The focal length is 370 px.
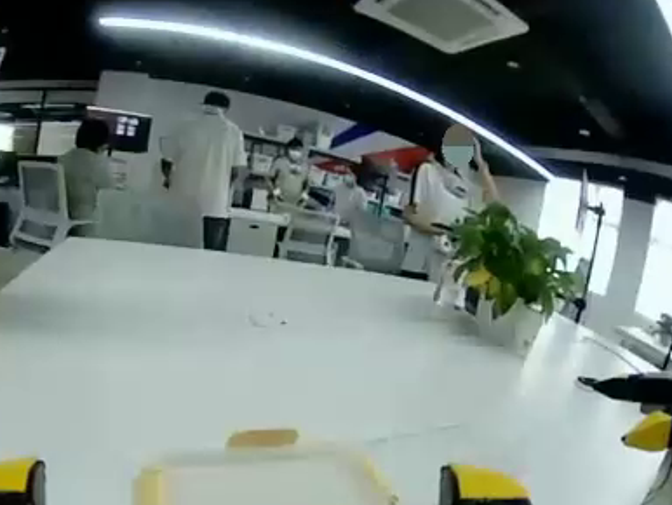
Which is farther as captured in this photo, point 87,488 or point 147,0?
point 147,0

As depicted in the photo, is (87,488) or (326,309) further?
(326,309)

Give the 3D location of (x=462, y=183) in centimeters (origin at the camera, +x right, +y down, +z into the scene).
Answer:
(70.9, -38.5, 192.9)

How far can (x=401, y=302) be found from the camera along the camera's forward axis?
1015 mm

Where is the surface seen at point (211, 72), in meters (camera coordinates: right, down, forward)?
(-1.639, -2.685, 4.688)

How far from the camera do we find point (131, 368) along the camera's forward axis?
0.347 m

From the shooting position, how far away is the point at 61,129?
11.817ft

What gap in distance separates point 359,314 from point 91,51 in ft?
16.892

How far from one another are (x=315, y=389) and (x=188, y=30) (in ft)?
13.689

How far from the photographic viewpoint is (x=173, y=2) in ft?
9.309

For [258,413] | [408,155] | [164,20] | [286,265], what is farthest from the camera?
[408,155]

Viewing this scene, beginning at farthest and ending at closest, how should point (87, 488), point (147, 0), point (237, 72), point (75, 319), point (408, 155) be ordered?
point (408, 155) → point (237, 72) → point (147, 0) → point (75, 319) → point (87, 488)

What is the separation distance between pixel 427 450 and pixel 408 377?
0.180m

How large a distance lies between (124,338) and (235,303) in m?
0.267

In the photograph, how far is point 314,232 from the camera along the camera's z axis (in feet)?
11.235

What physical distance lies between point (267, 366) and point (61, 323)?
297 millimetres

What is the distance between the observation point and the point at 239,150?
265.9cm

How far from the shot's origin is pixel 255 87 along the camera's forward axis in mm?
5104

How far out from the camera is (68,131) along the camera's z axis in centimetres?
365.3

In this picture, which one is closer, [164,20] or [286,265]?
[286,265]

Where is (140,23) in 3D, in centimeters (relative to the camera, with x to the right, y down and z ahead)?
(-189.9, -260.8, 302.6)

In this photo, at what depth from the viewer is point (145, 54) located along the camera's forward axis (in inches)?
159.66

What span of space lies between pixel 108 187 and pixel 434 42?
10.032ft
